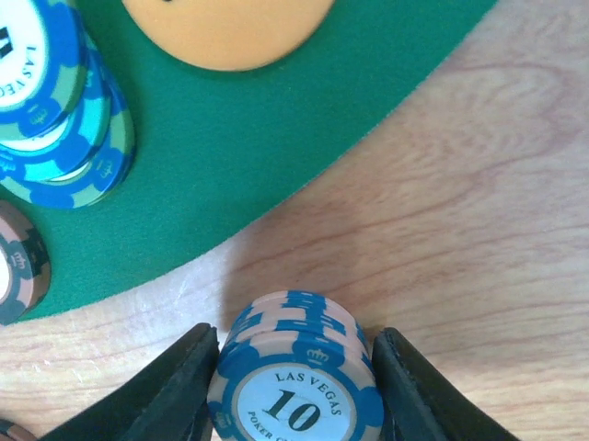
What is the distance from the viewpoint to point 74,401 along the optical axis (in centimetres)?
11.9

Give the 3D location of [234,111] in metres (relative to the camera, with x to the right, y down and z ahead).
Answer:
(-0.014, -0.025, 0.083)

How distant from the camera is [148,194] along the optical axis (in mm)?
92

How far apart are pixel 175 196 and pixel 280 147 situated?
1.17 inches

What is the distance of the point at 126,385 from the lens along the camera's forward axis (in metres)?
0.061

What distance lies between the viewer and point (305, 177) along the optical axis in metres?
0.087

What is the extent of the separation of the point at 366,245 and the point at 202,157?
4.6 centimetres

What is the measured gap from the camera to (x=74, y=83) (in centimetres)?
7.2

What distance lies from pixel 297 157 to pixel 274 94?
0.015 m

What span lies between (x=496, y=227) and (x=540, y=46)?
4.0 centimetres

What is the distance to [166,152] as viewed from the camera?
88 mm

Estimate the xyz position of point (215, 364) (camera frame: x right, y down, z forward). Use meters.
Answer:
(-0.019, 0.034, 0.085)

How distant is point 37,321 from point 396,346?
10.7cm

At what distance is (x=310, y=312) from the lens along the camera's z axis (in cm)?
8.6

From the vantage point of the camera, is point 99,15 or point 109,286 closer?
point 99,15

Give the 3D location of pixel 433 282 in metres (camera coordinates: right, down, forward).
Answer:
(0.036, 0.016, 0.093)

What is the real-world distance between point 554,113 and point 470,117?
18 mm

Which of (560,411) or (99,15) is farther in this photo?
(560,411)

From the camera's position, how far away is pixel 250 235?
9.4cm

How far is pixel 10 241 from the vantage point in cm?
9.2
